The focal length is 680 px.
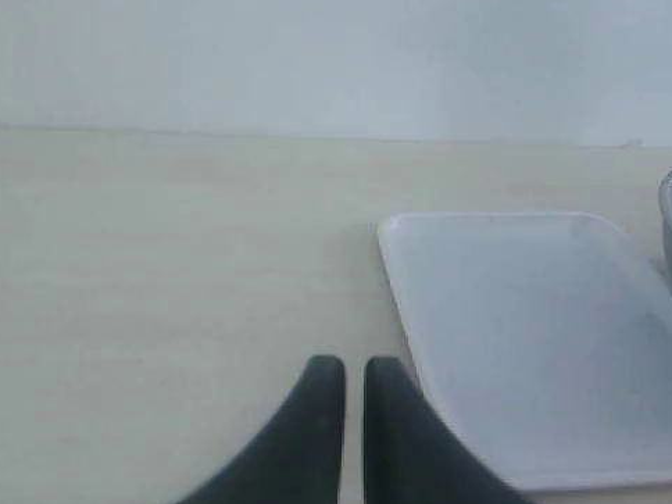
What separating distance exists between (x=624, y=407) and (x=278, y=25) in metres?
0.416

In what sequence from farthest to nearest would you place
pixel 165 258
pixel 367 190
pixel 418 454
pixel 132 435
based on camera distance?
pixel 367 190 > pixel 165 258 > pixel 132 435 > pixel 418 454

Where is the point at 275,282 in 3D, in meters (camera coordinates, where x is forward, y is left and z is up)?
(0.456, 0.040, -0.020)

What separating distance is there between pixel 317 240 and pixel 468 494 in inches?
17.00

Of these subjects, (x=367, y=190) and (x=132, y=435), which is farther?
(x=367, y=190)

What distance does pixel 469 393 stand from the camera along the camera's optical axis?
37.5cm

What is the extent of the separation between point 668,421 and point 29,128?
1.881 feet

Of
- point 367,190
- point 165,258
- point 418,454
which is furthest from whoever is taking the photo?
point 367,190

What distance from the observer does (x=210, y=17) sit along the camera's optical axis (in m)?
0.588

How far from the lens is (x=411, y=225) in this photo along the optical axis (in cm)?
52.5

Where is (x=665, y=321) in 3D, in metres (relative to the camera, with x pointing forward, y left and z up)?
(0.437, -0.213, -0.045)

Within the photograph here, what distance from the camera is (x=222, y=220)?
1.714ft

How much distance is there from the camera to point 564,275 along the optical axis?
0.477m

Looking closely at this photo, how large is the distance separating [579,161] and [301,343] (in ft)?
1.249

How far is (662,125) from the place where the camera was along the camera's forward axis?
2.230 feet

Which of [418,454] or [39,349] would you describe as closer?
[418,454]

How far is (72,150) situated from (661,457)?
0.511 m

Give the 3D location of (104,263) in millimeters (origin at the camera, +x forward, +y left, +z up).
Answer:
(466, 154, -7)

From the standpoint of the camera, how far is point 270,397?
1.202 feet

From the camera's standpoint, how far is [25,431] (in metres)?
0.343

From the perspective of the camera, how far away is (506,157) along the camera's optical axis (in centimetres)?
64.9

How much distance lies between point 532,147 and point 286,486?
64.6 cm

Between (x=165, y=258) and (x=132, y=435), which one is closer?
(x=132, y=435)
